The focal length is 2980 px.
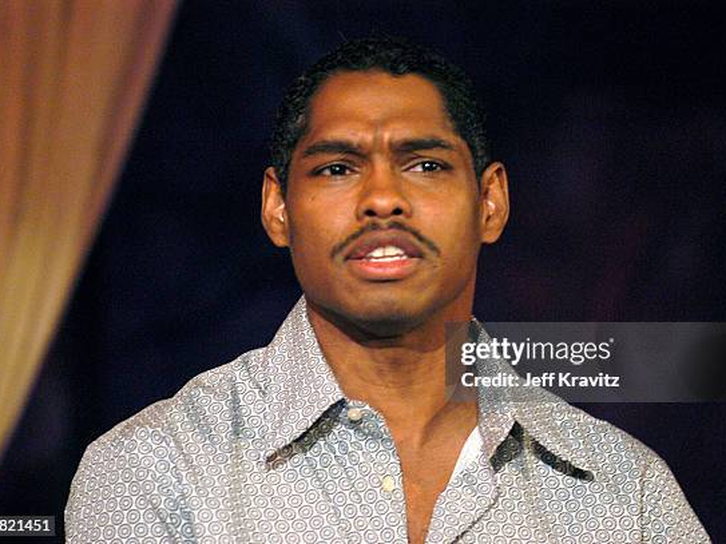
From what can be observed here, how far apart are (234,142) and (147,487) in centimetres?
120

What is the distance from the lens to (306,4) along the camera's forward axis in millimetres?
6067

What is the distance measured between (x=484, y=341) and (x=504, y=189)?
0.29m

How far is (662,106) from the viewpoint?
19.9ft

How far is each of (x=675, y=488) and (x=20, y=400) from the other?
51.5 inches

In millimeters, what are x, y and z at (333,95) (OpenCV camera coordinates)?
(-53, -317, 5344)

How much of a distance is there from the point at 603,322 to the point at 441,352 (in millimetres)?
664

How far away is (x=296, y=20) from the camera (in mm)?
6036

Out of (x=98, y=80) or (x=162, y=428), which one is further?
(x=98, y=80)

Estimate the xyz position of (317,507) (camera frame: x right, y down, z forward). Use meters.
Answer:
(-0.08, 0.39, 4.97)

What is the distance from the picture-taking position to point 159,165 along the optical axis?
5923 millimetres

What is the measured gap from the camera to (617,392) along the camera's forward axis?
593cm

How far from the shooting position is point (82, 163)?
233 inches

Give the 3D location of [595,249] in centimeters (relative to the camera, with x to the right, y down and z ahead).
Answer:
(47, -5, 599)

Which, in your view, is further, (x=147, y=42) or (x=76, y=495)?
(x=147, y=42)

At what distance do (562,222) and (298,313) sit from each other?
2.79 feet

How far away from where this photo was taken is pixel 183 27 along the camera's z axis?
6013 millimetres

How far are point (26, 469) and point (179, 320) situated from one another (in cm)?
42

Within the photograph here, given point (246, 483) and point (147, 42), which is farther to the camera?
point (147, 42)

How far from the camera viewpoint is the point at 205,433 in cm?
508

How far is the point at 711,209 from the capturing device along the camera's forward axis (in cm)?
603
